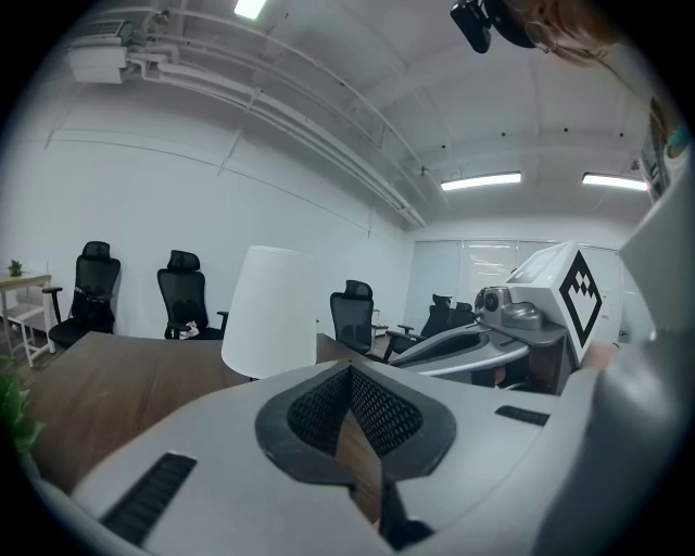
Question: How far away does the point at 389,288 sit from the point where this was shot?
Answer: I'd say 352.2 cm.

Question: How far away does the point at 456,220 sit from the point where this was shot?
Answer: I'd say 310.6 cm.

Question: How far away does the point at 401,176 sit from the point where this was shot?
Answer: I'd say 298.0 cm.

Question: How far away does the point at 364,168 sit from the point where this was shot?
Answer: I'd say 204.5 cm.

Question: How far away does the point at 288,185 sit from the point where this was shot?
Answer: I'd say 190.3 cm.

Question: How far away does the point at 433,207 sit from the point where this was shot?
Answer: I'd say 349.2 cm.

